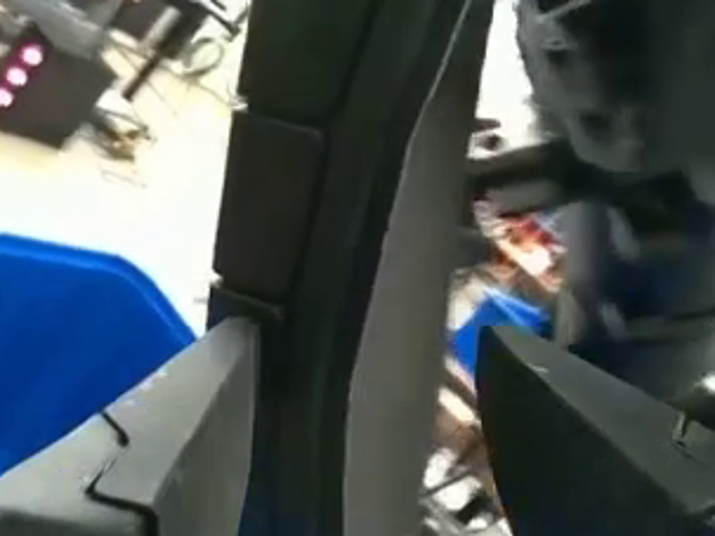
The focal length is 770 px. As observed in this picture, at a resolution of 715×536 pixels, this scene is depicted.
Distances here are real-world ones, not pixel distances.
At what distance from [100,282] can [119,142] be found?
386.6cm

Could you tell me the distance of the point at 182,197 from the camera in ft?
14.04

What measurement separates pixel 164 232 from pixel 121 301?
3.27 meters

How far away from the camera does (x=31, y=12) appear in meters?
3.37

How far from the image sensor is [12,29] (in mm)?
3588

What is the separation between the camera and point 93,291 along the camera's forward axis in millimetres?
548

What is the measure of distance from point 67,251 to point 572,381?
48.0 centimetres

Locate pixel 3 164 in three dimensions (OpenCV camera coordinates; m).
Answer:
(-1.478, -0.433, 3.075)

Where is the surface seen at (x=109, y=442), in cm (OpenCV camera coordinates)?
(-2.2, 1.6, 6.8)

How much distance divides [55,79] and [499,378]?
364.8 centimetres

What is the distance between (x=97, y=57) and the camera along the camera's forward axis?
3.44 metres

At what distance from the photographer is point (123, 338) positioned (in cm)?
56.7

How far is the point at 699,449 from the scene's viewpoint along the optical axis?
0.234 ft

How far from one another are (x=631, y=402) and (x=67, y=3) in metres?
3.99

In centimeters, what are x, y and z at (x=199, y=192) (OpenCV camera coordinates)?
(-95.4, -45.5, 452.3)

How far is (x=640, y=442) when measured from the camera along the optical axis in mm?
72

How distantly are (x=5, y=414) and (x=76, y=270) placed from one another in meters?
0.15

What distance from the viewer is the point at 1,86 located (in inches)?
128.65
